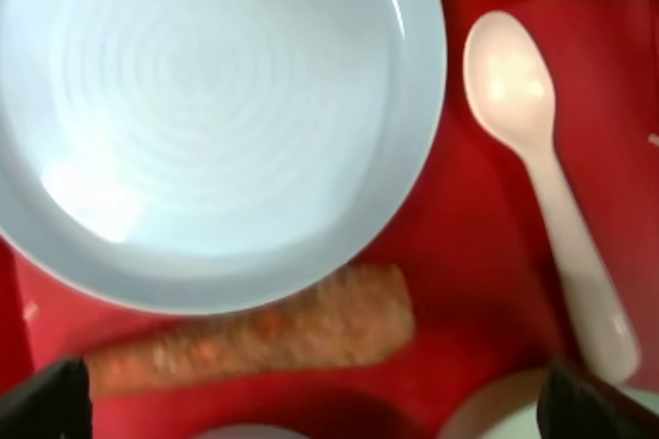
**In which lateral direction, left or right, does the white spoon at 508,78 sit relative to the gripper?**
Right.

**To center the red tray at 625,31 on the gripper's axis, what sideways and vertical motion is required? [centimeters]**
Right: 12.3 cm, up: 3.1 cm.

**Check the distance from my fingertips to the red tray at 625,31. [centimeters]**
20.3 cm.

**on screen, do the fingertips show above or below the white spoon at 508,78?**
Below.

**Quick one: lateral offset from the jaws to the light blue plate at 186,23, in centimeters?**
Left: 5.1 cm.

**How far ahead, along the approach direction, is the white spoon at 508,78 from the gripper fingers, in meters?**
0.142 m.

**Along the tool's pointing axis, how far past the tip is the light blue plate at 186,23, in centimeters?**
15.0 cm.

